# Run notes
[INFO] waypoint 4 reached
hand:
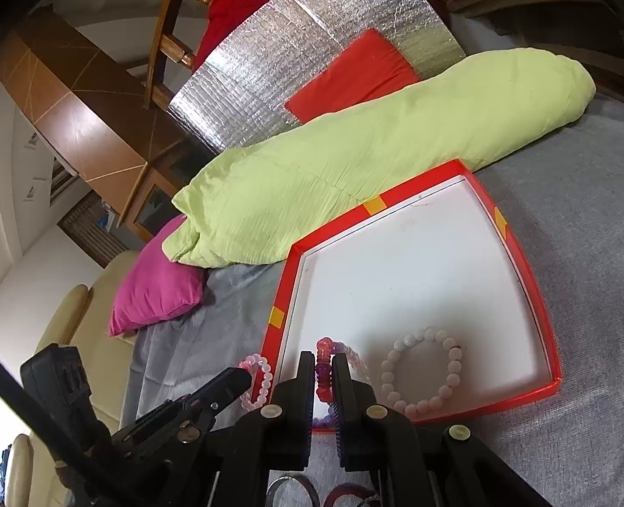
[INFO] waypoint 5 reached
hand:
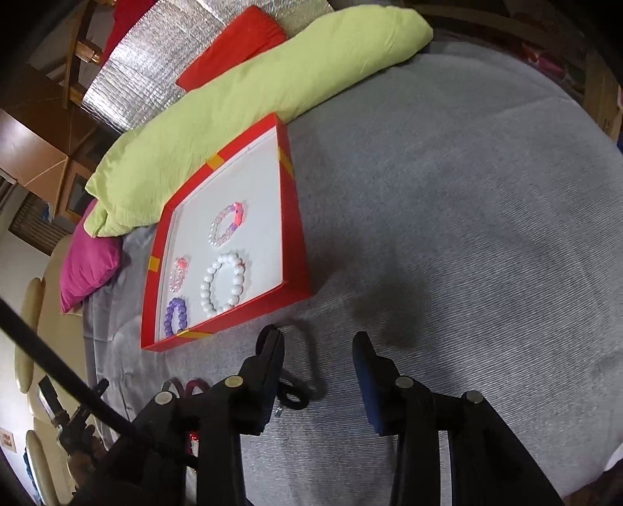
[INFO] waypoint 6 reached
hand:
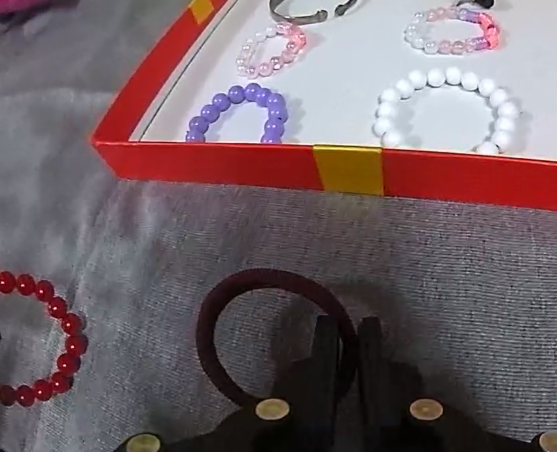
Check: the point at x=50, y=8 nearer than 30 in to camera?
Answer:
yep
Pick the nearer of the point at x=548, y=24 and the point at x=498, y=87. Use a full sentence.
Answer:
Checking the point at x=548, y=24 against the point at x=498, y=87, the one with less depth is the point at x=498, y=87.
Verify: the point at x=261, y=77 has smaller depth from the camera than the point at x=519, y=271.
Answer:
nope
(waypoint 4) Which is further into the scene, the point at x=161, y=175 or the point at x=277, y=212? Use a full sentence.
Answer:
Between the point at x=161, y=175 and the point at x=277, y=212, the greater distance from the camera belongs to the point at x=161, y=175.
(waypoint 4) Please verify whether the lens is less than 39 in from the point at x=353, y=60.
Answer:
yep
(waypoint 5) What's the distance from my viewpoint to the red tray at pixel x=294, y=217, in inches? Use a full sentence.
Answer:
The z-distance from the camera to the red tray at pixel x=294, y=217 is 7.5 in.
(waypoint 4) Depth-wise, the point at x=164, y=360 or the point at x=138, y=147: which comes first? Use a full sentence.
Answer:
Of the point at x=164, y=360 and the point at x=138, y=147, the one in front from the camera's view is the point at x=164, y=360.
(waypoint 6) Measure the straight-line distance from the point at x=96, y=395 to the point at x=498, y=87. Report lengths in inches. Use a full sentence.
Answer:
Between the point at x=96, y=395 and the point at x=498, y=87, the distance is 8.8 in.
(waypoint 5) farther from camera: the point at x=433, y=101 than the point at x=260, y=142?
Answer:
nope
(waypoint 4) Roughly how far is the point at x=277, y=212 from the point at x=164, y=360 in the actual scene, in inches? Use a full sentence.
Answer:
The distance of the point at x=277, y=212 from the point at x=164, y=360 is about 20.6 in.
